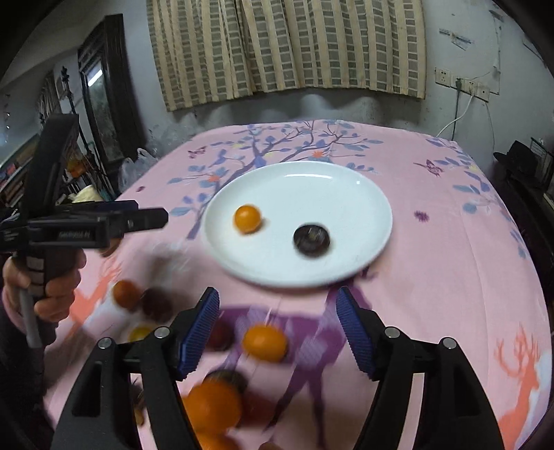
What's the distance to the spot at pixel (x=163, y=169) from the camera position? Give it in mm. Number only.
518
What is the Euclidean distance between the spot at pixel (x=135, y=238) and the spot at pixel (x=176, y=308)? Give it in mm. Number only.
193
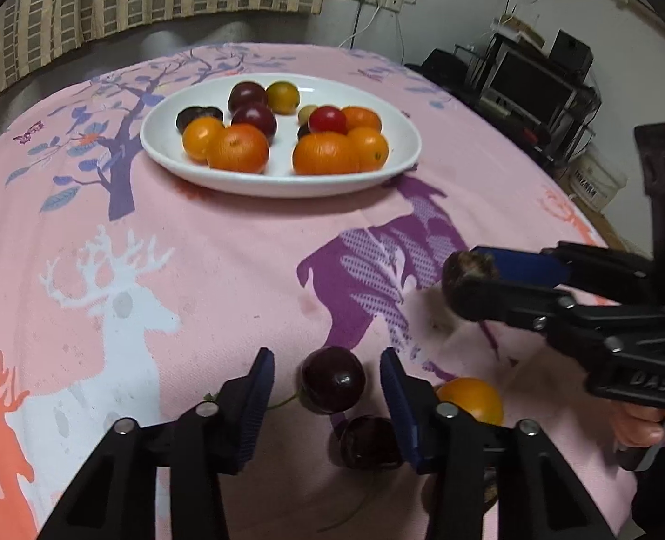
What's the distance to the spot at pixel (x=480, y=71) from the camera position? Give it in mm. Number only.
1095
What is the Euclidean distance between the spot at pixel (x=307, y=188) and the spot at pixel (x=369, y=320)? Give it in mm. Number only.
84
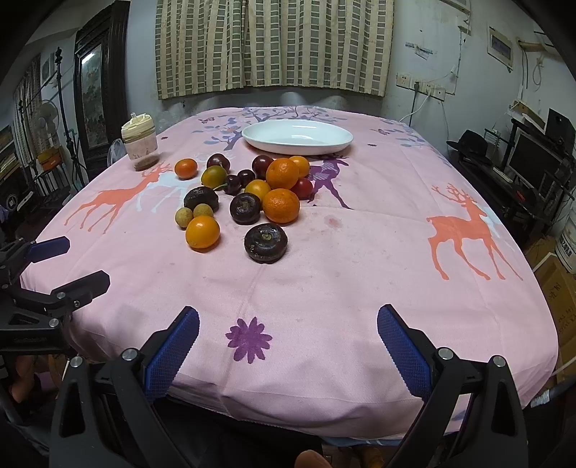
What's the distance to the spot at pixel (x=211, y=386) from the camera position? Give it in mm. Number only.
122
What is the Euclidean distance between the spot at pixel (x=452, y=170) and the spot at pixel (x=253, y=115)? Give it in mm. Number only.
659
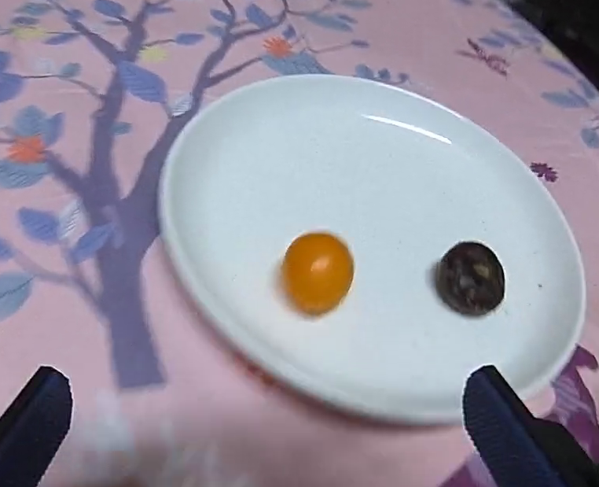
What's the distance to the spot at pixel (x=299, y=443) from the camera position? Give it in mm. Number only.
201
What is the Euclidean distance between the spot at pixel (x=324, y=200) and the spot at pixel (x=543, y=216)? Give it in mm. Number only.
155
